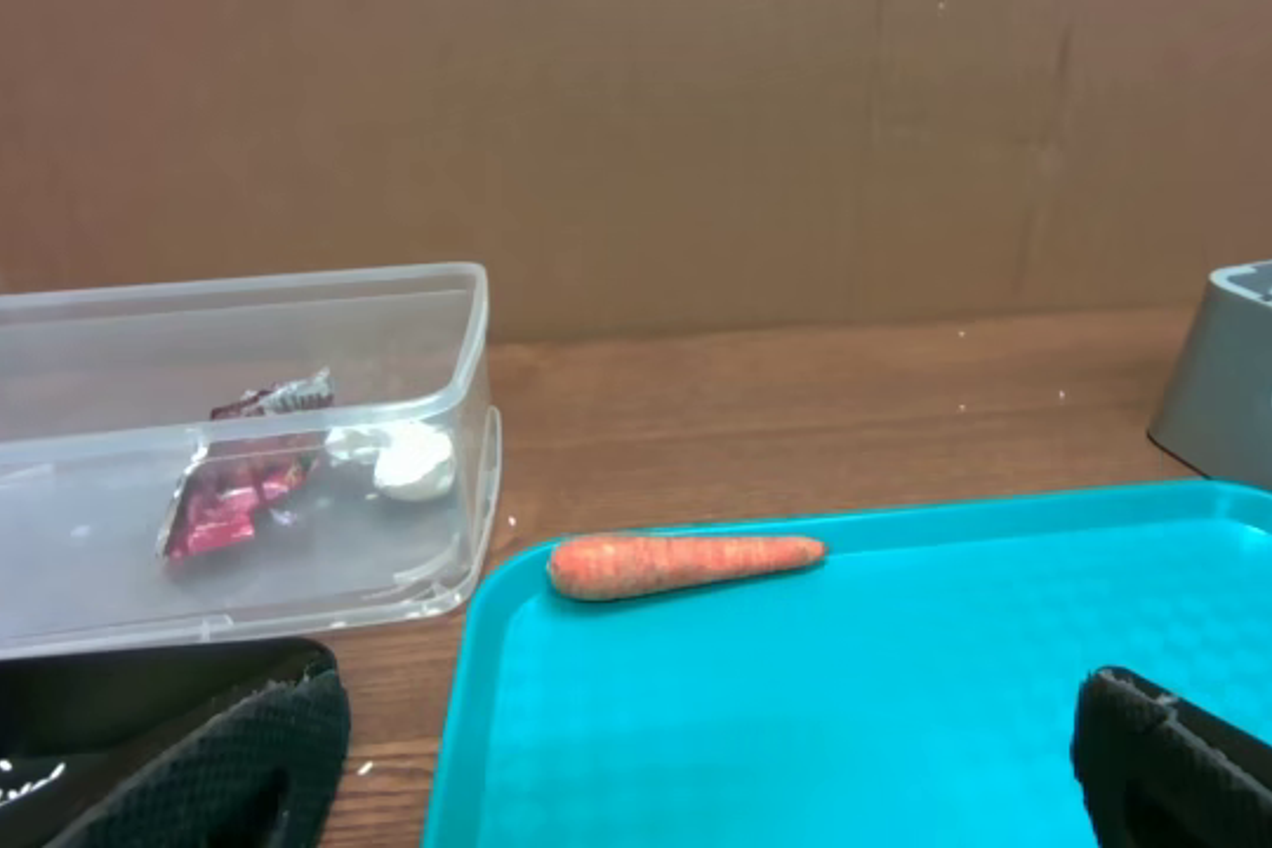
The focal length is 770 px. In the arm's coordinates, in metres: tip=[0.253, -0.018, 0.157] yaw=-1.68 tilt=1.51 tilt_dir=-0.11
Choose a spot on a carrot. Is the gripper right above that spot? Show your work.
Carrot: at (604, 566)
Going straight down, the gripper lands: below the picture
Error right in the picture ~ -0.047 m
Error up in the picture ~ 0.194 m
Picture right, in the arm's axes = (cos(yaw), sin(yaw)) = (cos(-1.68), sin(-1.68)) = (-0.109, -0.994)
Picture up, in the arm's axes = (-sin(yaw), cos(yaw)) = (0.994, -0.109)
Move = error right * picture right + error up * picture up = -0.047 * (-0.109, -0.994) + 0.194 * (0.994, -0.109) = (0.198, 0.026) m
New position = tip + move = (0.253, -0.018) + (0.198, 0.026) = (0.451, 0.008) m
Distance to move = sqrt(0.198**2 + 0.026**2) = 0.200 m
Lined up (within 0.02 m)? 0.200 >= 0.02, so no
